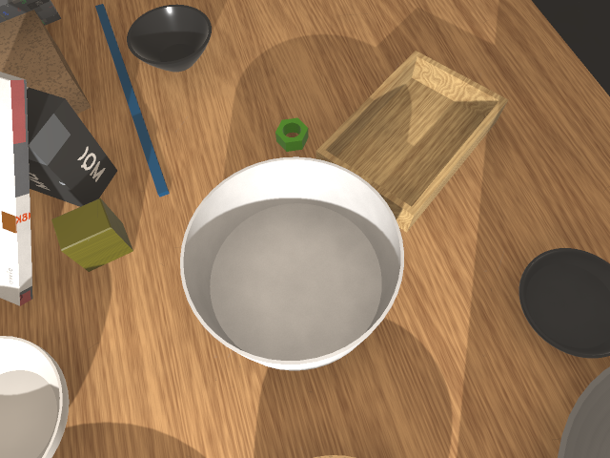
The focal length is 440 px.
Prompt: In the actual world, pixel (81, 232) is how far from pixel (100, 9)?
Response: Approximately 12 inches.

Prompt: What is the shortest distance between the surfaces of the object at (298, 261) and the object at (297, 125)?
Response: Approximately 2 inches.

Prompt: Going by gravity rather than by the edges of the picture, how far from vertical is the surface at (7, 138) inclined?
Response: Approximately 42 deg.

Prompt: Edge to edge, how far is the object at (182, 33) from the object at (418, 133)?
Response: Approximately 6 inches.

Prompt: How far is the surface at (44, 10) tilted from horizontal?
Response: Approximately 47 deg.

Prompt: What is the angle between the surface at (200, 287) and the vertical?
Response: Approximately 5 deg.

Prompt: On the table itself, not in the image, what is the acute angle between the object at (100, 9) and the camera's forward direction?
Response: Approximately 20 deg.

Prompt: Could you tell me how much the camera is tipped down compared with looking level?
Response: Approximately 64 deg.

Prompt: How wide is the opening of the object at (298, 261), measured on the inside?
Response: Approximately 6 inches.

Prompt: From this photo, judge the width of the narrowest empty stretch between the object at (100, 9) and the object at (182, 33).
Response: Approximately 1 inch.

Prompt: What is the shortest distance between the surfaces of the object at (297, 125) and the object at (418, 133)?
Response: Approximately 1 inch.

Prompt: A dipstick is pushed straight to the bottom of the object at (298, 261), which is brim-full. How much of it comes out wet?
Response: Approximately 2 inches.

